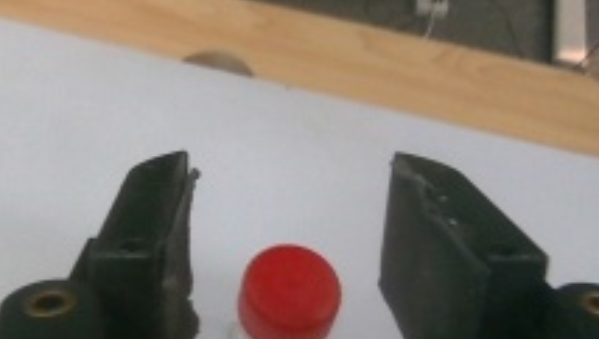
Prompt: How distant is the spot at pixel (239, 141) from the spot at pixel (306, 292)?
A. 90 mm B. 197 mm
Response: B. 197 mm

Prompt: is the spot at pixel (62, 261) more distant from the lens than the spot at pixel (429, 270)
A. No B. Yes
Response: B. Yes

Prompt: Check if the spot at pixel (219, 326) is closer to camera than the spot at pixel (306, 292).
A. No B. Yes
Response: A. No

Prompt: Camera-to-spot at pixel (384, 329) range?
A. 143 mm B. 78 mm C. 260 mm D. 476 mm
Response: C. 260 mm

Prompt: Checking: how far is the spot at pixel (404, 270) from my camera right now?
A. 98 mm B. 50 mm C. 386 mm D. 195 mm
Response: A. 98 mm

Prompt: How far from the spot at pixel (404, 270) is the spot at pixel (384, 329)?
A. 113 mm B. 171 mm
Response: B. 171 mm

